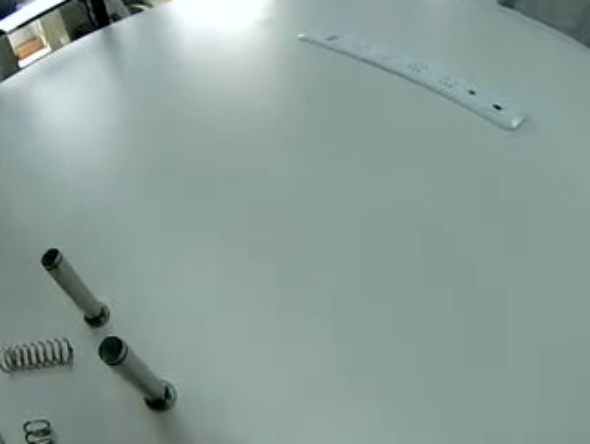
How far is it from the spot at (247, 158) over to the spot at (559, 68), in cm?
About 53 centimetres.
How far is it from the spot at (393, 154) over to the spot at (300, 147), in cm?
About 7 centimetres.
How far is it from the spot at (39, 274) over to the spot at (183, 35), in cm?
About 44 centimetres.
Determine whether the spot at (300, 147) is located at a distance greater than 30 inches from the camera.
No.
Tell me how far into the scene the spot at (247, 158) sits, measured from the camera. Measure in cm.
About 30 centimetres.
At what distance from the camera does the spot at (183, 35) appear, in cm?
About 53 centimetres.
